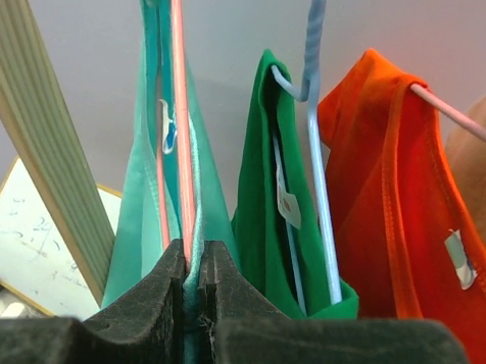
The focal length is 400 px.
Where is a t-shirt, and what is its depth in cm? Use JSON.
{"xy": [395, 203], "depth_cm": 24.1}
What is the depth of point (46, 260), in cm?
62.8
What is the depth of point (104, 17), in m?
0.54
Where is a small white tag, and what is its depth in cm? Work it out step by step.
Pixel: (466, 272)
Endpoints: (451, 234), (471, 285)
Size in the image = √((471 - 451)² + (285 - 234)²) = 55 px
True size ≈ 2.6 cm
Distance = focal length × true size / size in the image = 400 × 2.6 / 55 = 18.9 cm
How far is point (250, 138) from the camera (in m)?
0.40
